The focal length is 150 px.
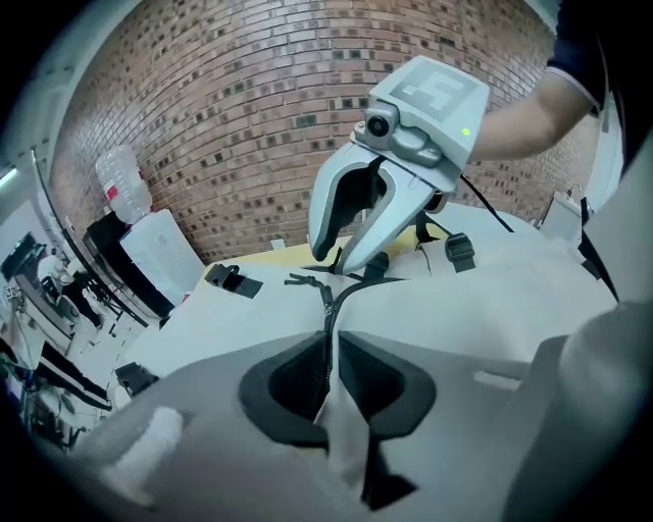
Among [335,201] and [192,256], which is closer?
[335,201]

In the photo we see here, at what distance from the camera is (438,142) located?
8.6 centimetres

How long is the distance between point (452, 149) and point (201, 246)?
4.586 feet

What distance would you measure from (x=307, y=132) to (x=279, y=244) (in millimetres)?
698

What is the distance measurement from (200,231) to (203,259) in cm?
29.0

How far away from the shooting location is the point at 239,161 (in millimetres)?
658

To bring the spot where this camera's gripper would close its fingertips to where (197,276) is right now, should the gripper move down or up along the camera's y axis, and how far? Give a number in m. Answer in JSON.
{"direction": "down", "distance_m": 0.084}

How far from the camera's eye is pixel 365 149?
4.72 inches

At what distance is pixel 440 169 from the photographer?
3.79 inches

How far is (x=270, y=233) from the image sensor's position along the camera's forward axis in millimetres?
968

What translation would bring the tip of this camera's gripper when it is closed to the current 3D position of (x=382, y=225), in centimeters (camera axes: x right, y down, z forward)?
(3.3, -7.7, 0.2)

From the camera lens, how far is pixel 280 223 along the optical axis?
3.030 feet

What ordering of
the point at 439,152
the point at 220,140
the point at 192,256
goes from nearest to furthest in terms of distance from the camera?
1. the point at 439,152
2. the point at 220,140
3. the point at 192,256

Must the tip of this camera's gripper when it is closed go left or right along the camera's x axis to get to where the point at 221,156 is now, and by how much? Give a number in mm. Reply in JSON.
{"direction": "left", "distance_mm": 563}

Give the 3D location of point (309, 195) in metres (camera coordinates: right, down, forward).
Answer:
(-0.103, -0.341, 0.815)

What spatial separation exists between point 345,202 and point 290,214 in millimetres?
807

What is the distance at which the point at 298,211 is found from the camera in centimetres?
87.7

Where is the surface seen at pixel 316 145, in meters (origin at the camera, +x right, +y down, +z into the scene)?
(-0.055, -0.537, 0.645)

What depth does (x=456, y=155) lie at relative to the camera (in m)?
0.081

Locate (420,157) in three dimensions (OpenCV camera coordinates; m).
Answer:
(0.071, -0.077, 0.096)

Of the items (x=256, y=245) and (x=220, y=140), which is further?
(x=256, y=245)

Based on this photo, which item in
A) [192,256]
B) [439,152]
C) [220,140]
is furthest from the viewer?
[192,256]

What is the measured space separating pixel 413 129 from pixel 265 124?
0.785 meters

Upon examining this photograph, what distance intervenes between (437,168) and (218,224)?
1.143 m

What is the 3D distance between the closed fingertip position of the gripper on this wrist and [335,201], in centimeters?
10.3

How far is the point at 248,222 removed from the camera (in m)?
0.901
